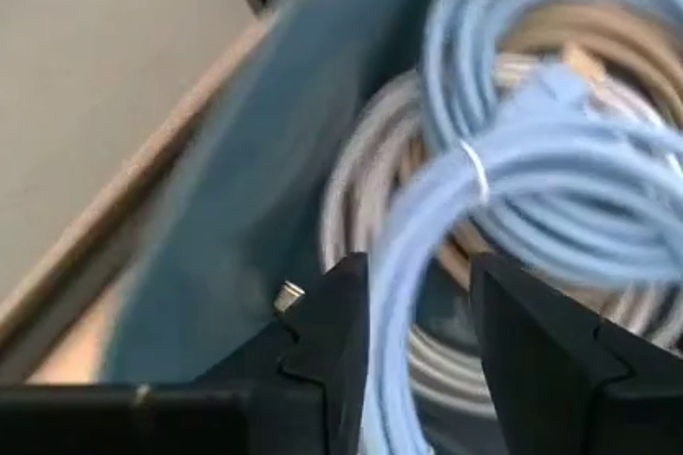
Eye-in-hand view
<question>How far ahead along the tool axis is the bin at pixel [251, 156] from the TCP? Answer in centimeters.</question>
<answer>3.2 cm.</answer>
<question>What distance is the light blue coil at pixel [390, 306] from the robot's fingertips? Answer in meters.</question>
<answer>0.035 m.</answer>
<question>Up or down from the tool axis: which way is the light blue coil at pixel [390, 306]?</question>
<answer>Down.</answer>
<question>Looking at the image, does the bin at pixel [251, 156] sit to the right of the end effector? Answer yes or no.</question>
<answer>No.</answer>
